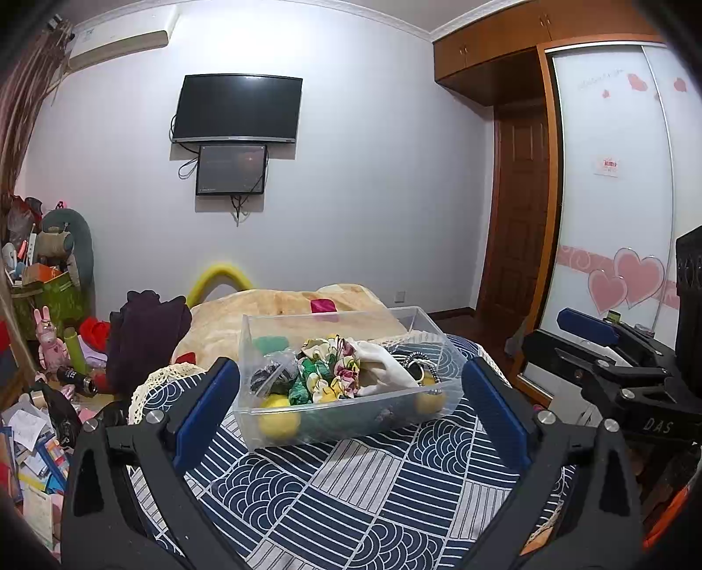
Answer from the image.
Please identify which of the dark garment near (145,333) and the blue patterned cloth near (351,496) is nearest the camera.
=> blue patterned cloth
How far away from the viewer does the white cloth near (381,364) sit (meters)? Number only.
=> 0.255
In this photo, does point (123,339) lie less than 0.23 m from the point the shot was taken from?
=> no
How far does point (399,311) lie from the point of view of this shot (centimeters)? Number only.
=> 39.4
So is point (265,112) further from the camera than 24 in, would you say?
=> yes
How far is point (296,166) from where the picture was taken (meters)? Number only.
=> 1.485
